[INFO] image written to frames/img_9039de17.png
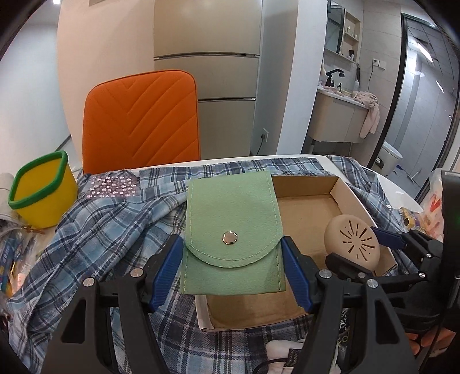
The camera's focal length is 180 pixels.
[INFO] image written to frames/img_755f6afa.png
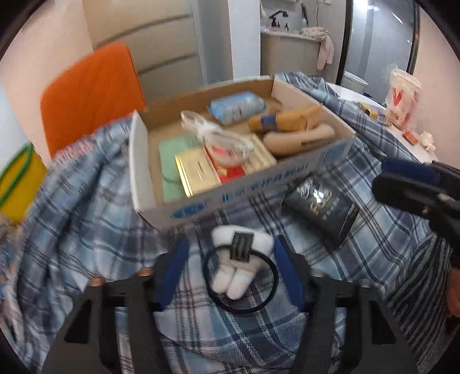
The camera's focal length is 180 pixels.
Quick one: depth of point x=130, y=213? It's about 16.3cm away.
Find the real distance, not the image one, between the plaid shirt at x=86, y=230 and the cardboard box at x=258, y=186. 19.5cm
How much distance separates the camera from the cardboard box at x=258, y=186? Roughly 15.2cm.
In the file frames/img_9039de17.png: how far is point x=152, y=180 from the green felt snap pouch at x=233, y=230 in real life Around 21.6cm.
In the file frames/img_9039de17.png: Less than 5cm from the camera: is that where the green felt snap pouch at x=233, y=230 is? No.
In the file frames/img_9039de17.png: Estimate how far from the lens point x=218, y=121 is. Close to 88.6cm.
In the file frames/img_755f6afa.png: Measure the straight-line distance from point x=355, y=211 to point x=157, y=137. Somewhere around 25.6cm.
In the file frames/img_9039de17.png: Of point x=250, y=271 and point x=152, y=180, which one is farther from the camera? Probably point x=152, y=180.
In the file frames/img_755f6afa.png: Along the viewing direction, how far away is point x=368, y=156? Close to 18.1cm.
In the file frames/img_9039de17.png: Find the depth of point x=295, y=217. I'd say 24.3cm.
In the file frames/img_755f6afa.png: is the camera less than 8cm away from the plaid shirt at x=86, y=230 No.
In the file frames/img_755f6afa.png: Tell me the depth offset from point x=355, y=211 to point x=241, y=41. Estimated 69.2cm.
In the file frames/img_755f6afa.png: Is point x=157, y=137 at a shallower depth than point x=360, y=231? No.
